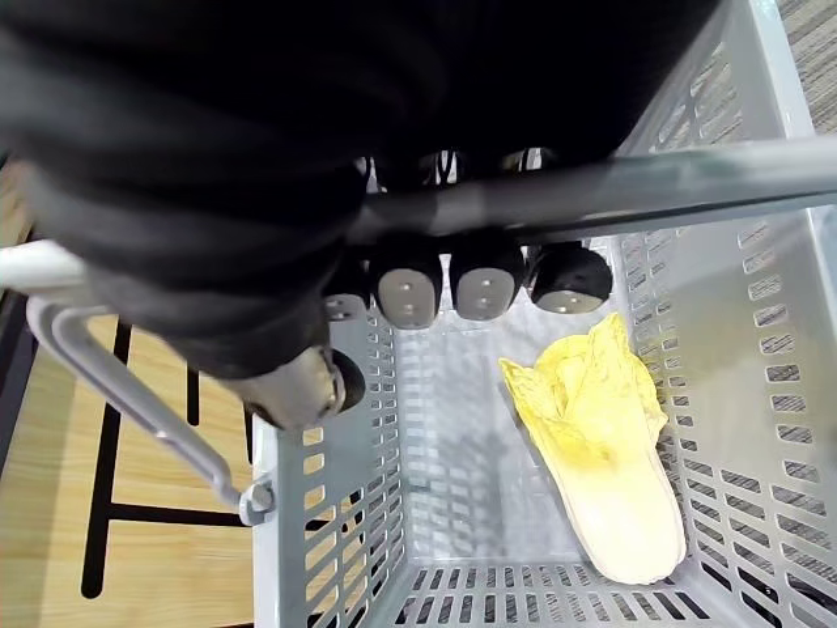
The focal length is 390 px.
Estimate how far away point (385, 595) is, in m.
0.266
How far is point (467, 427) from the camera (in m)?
0.333
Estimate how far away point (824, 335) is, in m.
0.147
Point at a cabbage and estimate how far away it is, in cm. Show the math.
Position in the image: (607, 445)
Opposite edges: (554, 480), (658, 438)
Size in the image = √((658 − 554)² + (480 − 438)²) = 112 px
Real size ≈ 7.4 cm
Distance = focal length × real size / size in the image = 390 × 7.4 / 112 = 25.8 cm
